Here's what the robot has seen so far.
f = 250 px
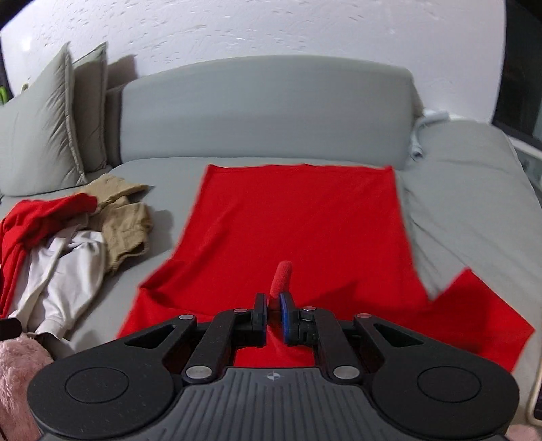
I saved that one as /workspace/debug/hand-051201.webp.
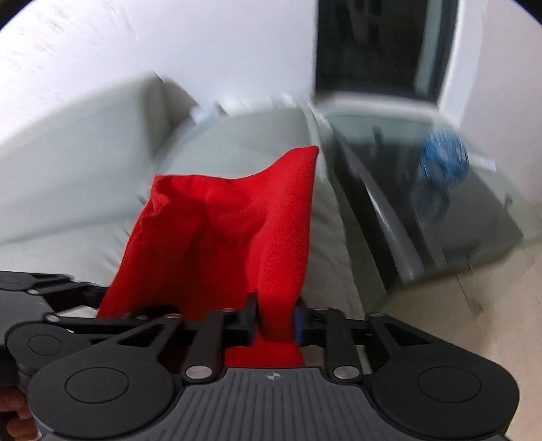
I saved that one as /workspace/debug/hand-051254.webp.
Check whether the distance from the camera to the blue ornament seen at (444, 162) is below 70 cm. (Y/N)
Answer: Y
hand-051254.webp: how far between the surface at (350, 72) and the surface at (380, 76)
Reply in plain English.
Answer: The distance is about 12 cm.
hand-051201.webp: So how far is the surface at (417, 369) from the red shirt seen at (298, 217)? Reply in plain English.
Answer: approx 36 cm
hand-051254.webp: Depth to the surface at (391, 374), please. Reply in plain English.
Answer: Somewhere near 5 cm.
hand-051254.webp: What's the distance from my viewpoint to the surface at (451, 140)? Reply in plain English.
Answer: Depth: 35 cm.
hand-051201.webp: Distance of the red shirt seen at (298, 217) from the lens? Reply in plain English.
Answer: Approximately 41 cm.
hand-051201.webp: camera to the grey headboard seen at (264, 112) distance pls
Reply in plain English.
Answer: The depth is 58 cm.
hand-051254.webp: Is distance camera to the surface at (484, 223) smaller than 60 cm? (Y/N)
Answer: Y
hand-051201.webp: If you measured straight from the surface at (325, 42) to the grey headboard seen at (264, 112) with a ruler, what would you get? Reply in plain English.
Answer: I get 32 cm.
